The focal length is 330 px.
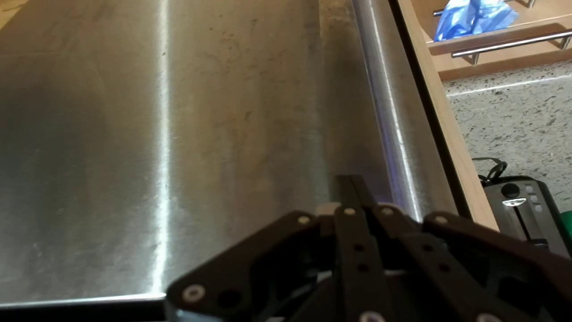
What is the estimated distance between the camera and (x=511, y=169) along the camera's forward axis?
63.9cm

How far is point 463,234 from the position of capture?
11.1cm

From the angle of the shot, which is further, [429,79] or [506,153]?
[506,153]

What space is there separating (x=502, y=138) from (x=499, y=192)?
0.127 meters

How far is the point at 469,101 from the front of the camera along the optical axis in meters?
0.500

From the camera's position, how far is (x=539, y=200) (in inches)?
24.15

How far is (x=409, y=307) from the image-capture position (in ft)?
0.273

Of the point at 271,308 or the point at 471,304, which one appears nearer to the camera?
the point at 471,304

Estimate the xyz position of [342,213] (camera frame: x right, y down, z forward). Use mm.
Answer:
(21, 20, 126)

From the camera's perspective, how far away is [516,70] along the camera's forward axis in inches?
18.87

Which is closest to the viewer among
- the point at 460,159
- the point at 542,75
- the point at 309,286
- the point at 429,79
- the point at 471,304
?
the point at 471,304

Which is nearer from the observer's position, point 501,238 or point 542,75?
point 501,238

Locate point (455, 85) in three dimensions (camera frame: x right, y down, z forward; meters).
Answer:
(0.250, -0.114, 0.493)

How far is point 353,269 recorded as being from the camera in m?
0.088

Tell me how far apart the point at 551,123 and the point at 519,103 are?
0.088m

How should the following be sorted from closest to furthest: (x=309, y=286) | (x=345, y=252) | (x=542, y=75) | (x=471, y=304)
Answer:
1. (x=471, y=304)
2. (x=345, y=252)
3. (x=309, y=286)
4. (x=542, y=75)

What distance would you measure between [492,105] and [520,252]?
483 mm

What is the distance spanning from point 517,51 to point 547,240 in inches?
12.97

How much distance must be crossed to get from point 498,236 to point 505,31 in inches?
23.90

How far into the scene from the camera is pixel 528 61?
487mm

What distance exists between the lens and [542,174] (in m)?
0.652

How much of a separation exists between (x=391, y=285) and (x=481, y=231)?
0.046 metres

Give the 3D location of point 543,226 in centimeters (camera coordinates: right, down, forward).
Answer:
(45.5, 11.6, 58.7)
